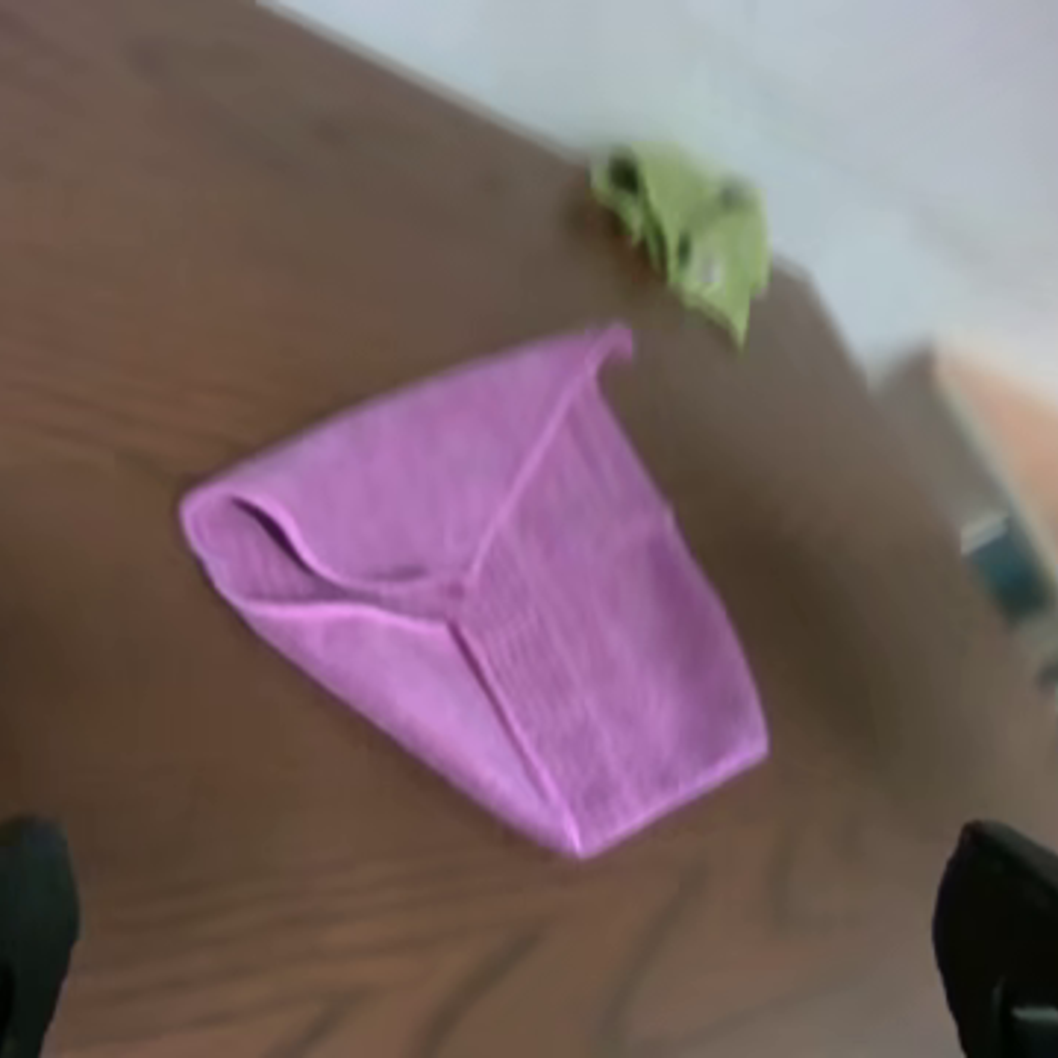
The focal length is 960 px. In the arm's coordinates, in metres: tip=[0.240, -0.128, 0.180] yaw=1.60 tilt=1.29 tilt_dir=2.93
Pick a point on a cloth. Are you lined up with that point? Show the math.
Cloth: pixel (442, 548)
Going straight down, the gripper lands: below the picture
Error right in the picture ≈ 0.121 m
Error up in the picture ≈ 0.236 m
Picture right, in the arm's axes = (cos(yaw), sin(yaw)) = (cos(1.60), sin(1.60)) = (-0.029, 1.000)
Picture up, in the arm's axes = (-sin(yaw), cos(yaw)) = (-1.000, -0.029)
Move = error right * picture right + error up * picture up = 0.121 * (-0.029, 1.000) + 0.236 * (-1.000, -0.029) = (-0.240, 0.114) m
Target = tip + move = (0.240, -0.128) + (-0.240, 0.114) = (0.000, -0.014) m
Distance to move = sqrt((-0.240)^2 + 0.114^2) = 0.266 m
Lined up (within 0.02 m)? 0.266 >= 0.02, so no
